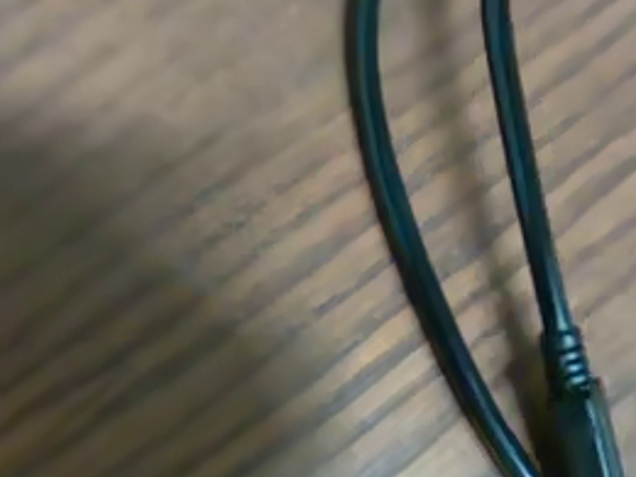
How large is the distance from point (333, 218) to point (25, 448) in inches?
2.42

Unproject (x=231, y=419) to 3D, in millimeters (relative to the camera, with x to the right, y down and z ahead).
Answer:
(-14, 28, 123)

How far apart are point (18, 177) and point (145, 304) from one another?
0.028 meters

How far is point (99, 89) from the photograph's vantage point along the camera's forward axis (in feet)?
0.408

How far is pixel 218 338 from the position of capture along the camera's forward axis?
4.89 inches

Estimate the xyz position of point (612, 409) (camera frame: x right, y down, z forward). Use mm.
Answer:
(50, 30, 147)

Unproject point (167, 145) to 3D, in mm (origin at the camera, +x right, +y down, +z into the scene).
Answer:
(-24, -15, 127)

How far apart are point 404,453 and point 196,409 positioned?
0.035 meters

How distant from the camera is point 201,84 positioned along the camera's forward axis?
5.14 inches

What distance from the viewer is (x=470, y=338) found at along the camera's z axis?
14.0cm

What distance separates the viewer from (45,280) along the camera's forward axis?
0.116 metres

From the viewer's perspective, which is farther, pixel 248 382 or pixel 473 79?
pixel 473 79

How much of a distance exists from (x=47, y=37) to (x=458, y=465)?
3.79 inches

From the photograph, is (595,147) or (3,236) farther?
(595,147)

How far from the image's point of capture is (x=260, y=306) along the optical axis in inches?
5.03

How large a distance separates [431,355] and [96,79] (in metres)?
0.071

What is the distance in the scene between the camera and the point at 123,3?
12.8 cm

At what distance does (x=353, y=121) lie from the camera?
0.456 feet

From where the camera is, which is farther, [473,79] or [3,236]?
[473,79]

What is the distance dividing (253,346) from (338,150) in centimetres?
3.6

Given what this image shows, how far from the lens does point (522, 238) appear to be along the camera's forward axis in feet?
0.481
